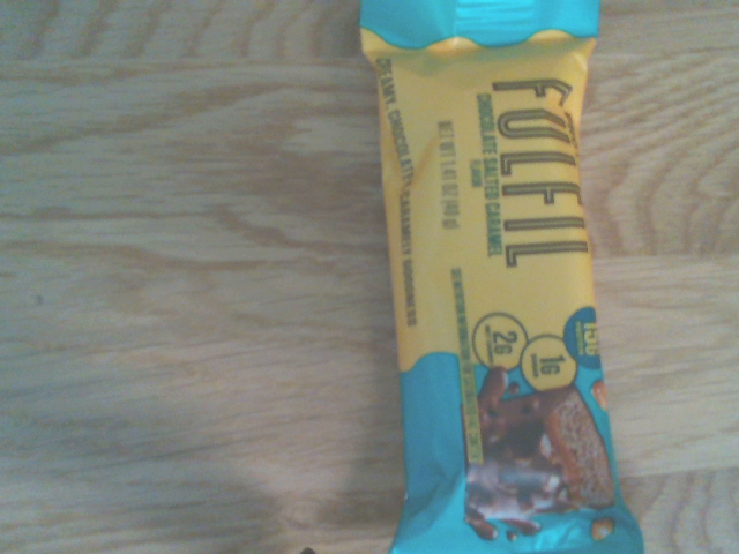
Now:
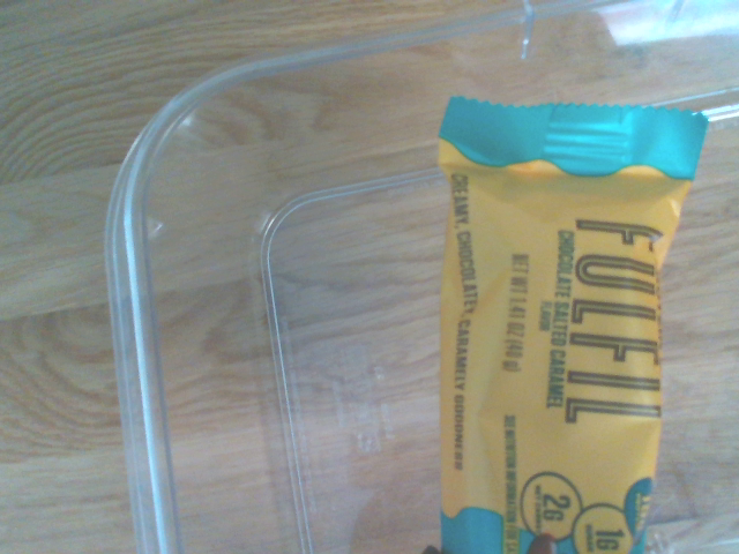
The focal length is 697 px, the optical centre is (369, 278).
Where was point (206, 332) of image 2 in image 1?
out of view
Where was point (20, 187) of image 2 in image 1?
out of view
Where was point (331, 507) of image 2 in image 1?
out of view
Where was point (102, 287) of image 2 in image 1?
out of view
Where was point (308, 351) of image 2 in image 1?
out of view
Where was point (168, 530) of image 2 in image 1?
out of view
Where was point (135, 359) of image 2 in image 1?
out of view
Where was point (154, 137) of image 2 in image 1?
out of view
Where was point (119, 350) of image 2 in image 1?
out of view
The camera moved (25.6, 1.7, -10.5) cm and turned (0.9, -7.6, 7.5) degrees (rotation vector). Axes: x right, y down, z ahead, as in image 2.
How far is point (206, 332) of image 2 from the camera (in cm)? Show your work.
In image 1: out of view, so can't triangulate
Depth ≈ 25.3 cm
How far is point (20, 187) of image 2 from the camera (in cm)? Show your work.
In image 1: out of view, so can't triangulate
Depth ≈ 26.5 cm
